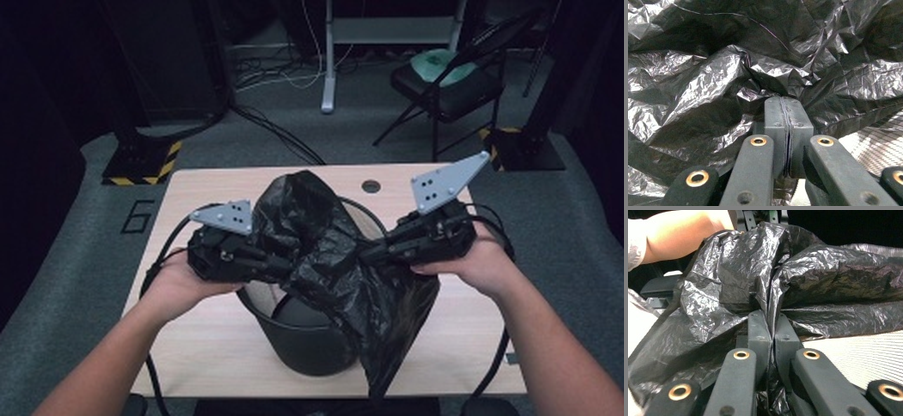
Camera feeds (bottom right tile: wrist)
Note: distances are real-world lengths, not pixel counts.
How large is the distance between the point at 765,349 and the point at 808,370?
2.1 cm

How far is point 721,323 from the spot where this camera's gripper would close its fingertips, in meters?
0.028

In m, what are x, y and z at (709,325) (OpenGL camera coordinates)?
(-0.037, -0.008, -0.120)

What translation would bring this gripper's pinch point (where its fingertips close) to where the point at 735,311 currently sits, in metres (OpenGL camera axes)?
(-0.018, 0.007, -0.010)

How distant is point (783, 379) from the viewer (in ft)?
0.278

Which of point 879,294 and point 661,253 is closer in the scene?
point 879,294

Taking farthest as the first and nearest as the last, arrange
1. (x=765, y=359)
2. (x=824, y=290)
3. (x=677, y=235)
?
(x=677, y=235) > (x=824, y=290) > (x=765, y=359)

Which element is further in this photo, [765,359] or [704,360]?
[704,360]

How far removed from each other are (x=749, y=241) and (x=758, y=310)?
48 millimetres

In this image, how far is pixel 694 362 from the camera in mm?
125

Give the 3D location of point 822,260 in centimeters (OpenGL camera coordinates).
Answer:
(2.9, 2.8, -10.0)

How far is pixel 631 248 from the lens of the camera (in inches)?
15.66

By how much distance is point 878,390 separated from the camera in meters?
0.058

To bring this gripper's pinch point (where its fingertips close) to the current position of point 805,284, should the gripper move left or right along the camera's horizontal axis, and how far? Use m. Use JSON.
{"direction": "right", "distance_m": 0.022}

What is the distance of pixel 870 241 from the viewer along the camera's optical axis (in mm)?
1381

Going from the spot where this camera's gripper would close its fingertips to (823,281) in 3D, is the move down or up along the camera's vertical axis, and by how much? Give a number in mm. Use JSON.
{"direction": "up", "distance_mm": 23}

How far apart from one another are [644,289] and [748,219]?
18.67 inches

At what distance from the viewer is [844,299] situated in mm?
129

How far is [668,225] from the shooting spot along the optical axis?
399 mm

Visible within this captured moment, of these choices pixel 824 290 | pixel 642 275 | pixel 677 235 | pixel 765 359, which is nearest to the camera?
pixel 765 359

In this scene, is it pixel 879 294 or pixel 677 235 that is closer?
pixel 879 294

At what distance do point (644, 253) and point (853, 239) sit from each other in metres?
1.334

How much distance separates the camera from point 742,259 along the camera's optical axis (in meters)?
0.115

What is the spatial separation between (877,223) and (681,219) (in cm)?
133.9

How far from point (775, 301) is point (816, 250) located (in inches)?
1.60

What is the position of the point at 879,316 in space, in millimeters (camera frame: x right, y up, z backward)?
(76, -2, -132)

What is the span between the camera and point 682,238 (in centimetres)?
41.2
